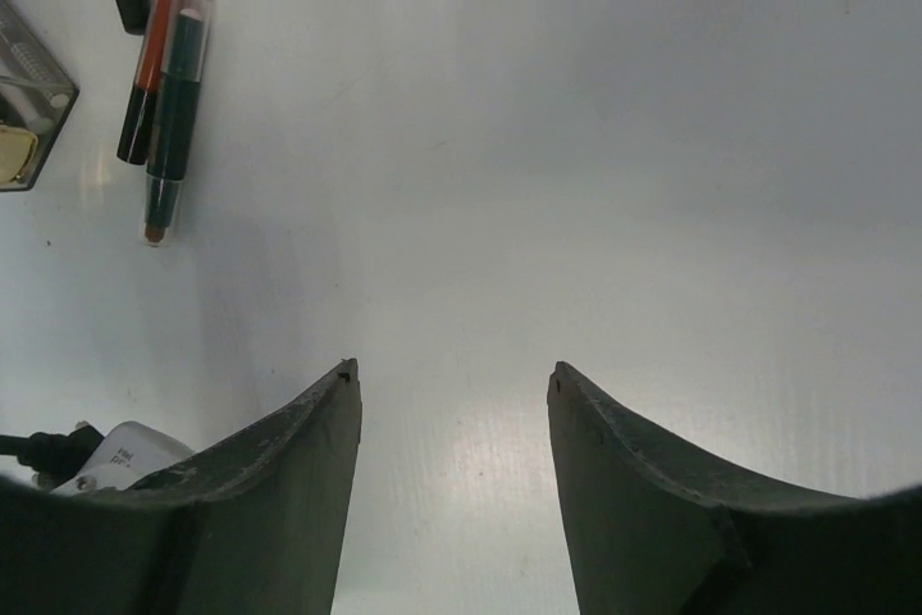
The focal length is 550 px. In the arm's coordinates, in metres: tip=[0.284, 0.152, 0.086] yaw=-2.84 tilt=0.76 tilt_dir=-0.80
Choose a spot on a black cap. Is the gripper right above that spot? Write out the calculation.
Black cap: pixel (133, 147)
Spot straight below the gripper: (535, 306)
Gap right in the image ≈ -0.205 m
Gap up in the image ≈ 0.064 m
Image right, in the arm's axes = (cos(yaw), sin(yaw)) = (cos(-2.84), sin(-2.84)) = (-0.955, -0.297)
Image up, in the arm's axes = (-sin(yaw), cos(yaw)) = (0.297, -0.955)
Move = gap right · image right + gap up · image up = -0.205 · (-0.955, -0.297) + 0.064 · (0.297, -0.955) = (0.215, 0.000) m
Target = tip + move = (0.284, 0.152) + (0.215, 0.000) = (0.499, 0.152) m
Distance to move = √(0.215² + 0.000²) = 0.215 m
Lined up (within 0.02 m)? 0.215 ≥ 0.02, so no
